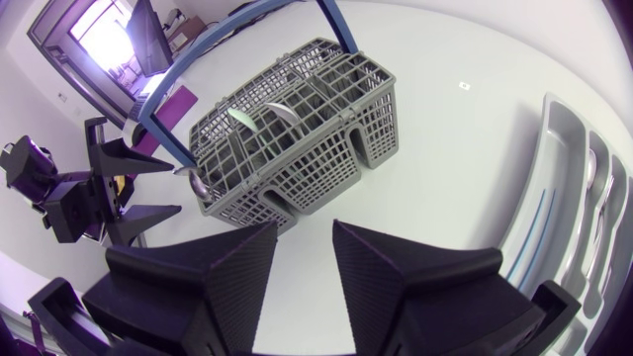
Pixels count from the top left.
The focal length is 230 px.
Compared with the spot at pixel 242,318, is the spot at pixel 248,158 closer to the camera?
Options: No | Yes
No
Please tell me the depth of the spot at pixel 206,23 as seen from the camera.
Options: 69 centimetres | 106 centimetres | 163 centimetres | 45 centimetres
163 centimetres
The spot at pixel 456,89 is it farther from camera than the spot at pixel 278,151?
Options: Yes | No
Yes
